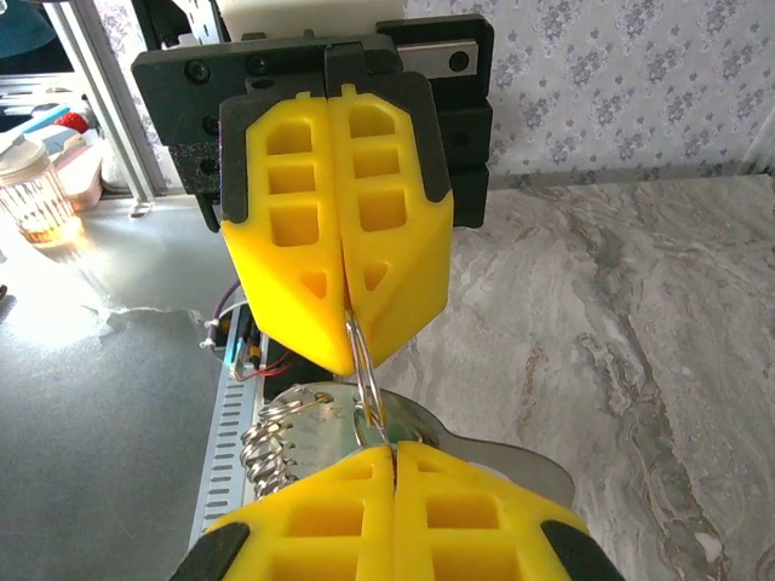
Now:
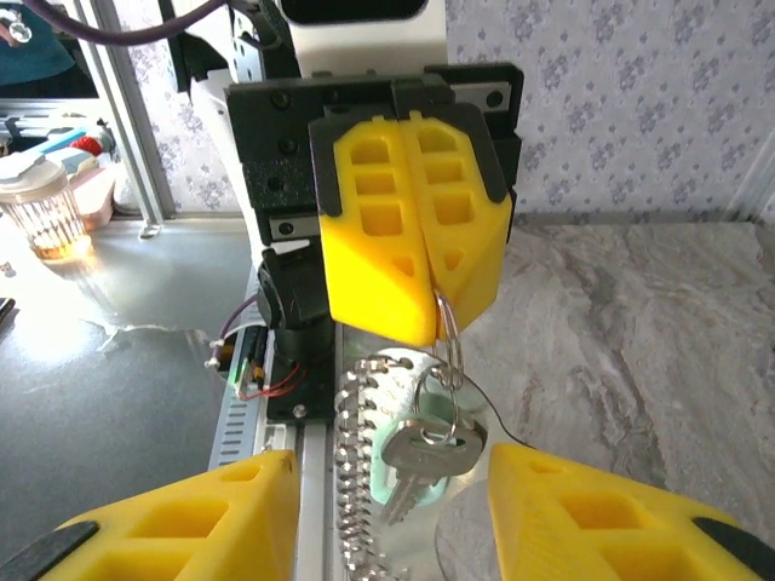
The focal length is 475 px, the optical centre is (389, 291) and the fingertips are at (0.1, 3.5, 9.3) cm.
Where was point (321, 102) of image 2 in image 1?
[245, 73]
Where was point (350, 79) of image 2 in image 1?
[282, 43]
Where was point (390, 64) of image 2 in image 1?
[336, 21]
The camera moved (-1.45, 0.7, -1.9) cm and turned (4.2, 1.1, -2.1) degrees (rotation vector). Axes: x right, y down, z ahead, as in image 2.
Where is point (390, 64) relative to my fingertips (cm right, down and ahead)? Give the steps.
Match in image 1: (336, 21)
Lens distortion: small
With the camera's turn undone = (336, 21) rotated by (-4.2, -1.1, 2.1) degrees = (338, 63)
Disparity in x = 338 - 390 = -52 px
Pixels from centre = 338 - 389 = -51 px
Depth = (focal length · move right - pixels from centre · move ahead) / disparity = (475 · (-1.45) - (-51) · (-1.9)) / (-52) = (-688.75 - 96.9) / (-52) = -785.65 / (-52) = 15.1 cm
Right of the camera = (x - centre x) · depth / focal length = (390 - 389) · 15.1 / 475 = 0.0 cm
Down from the camera = (y - centre y) · depth / focal length = (64 - 291) · 15.1 / 475 = -7.2 cm
From the fingertips = (right, down, depth) - fingertips = (0.0, -7.2, 15.1) - (0.1, 3.5, 9.3) = (-0.1, -10.7, 5.8) cm
Between the fingers? no
